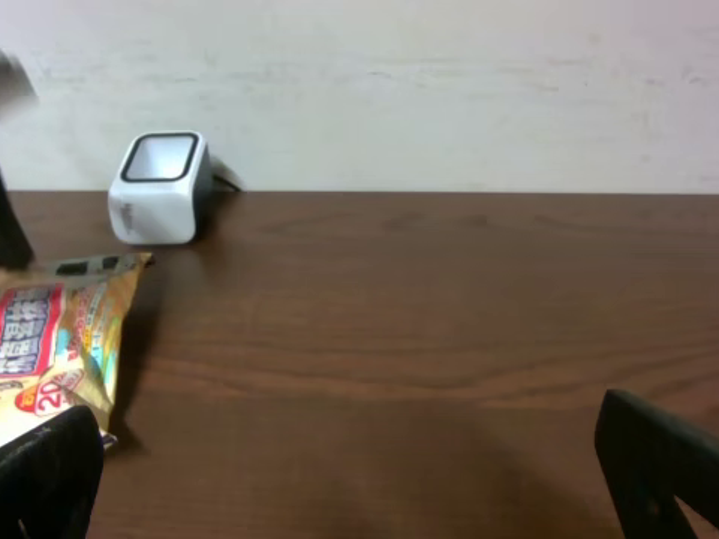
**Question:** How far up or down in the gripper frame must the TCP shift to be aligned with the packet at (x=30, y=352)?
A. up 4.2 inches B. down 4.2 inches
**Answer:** B

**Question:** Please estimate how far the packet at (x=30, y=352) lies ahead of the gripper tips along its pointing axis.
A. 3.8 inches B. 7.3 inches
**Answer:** B

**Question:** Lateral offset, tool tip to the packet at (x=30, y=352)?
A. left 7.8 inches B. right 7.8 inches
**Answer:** A

